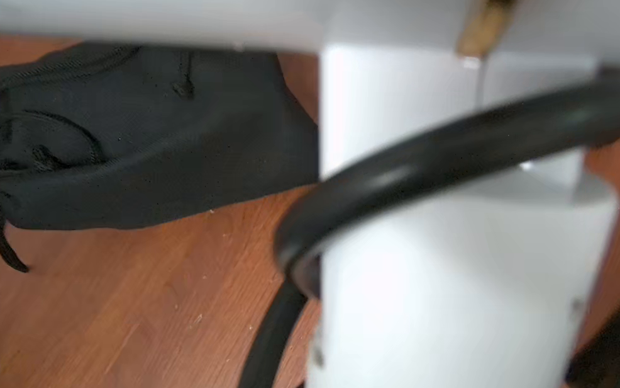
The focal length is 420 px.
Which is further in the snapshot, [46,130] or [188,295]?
[188,295]

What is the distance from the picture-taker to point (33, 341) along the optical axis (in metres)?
0.330

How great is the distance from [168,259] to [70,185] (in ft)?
0.274

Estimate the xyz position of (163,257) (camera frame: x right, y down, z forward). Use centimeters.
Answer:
(-10.3, 4.3, 33.0)

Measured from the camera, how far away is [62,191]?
0.895ft

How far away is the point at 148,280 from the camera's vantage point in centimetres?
32.8

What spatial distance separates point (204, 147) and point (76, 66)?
0.088 metres

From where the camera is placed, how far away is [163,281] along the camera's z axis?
326 mm

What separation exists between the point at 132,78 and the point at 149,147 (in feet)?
0.145

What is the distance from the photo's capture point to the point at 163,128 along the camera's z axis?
0.275 meters

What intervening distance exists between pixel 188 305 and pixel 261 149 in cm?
11.8

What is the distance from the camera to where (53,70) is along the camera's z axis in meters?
0.284

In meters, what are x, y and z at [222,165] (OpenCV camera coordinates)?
(-0.054, -0.017, 0.286)

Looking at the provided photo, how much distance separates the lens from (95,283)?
334 millimetres

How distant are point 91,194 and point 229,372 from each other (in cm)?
13.7

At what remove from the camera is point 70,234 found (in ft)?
1.135

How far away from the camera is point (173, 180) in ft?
0.929

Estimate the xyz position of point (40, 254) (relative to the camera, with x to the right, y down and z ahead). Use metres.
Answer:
(-0.191, 0.041, 0.346)

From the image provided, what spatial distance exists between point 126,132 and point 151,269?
0.329ft
